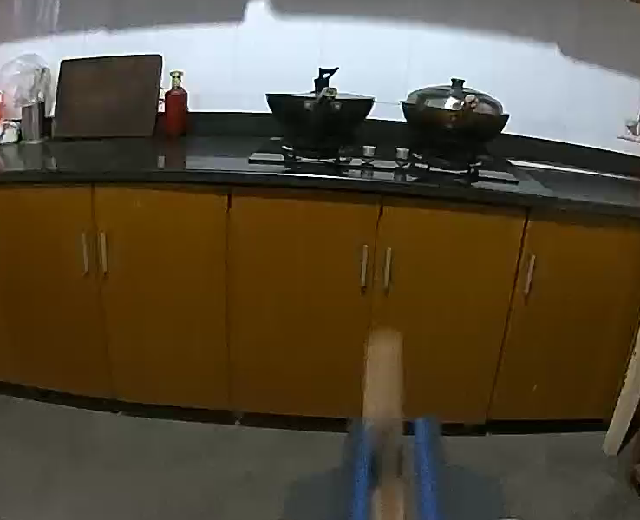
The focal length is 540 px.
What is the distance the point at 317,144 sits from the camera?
1.48 metres

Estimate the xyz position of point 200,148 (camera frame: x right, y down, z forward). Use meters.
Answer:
(-0.366, -0.340, 1.574)

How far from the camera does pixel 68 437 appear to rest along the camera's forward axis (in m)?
1.41

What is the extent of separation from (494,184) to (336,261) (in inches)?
18.04

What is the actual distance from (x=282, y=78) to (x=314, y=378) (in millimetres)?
997

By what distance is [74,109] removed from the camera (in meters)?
1.75

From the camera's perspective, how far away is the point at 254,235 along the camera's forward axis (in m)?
1.34

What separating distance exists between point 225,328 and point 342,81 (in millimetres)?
909

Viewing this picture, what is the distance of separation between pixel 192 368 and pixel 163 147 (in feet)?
2.21

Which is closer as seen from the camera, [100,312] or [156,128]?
[100,312]

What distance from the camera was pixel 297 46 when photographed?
1718mm

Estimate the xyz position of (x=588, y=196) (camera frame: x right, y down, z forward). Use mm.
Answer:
(720, -184, 1311)

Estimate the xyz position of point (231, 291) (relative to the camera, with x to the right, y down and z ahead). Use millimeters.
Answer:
(-233, 80, 1392)

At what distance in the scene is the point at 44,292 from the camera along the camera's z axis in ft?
4.66

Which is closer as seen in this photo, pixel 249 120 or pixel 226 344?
pixel 226 344

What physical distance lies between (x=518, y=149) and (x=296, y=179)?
0.92 meters

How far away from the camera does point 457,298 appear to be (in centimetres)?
136.8

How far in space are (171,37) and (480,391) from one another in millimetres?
1561

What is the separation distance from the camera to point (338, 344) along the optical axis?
1432 millimetres

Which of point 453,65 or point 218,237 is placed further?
point 453,65

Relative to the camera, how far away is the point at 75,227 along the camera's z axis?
1.35 meters
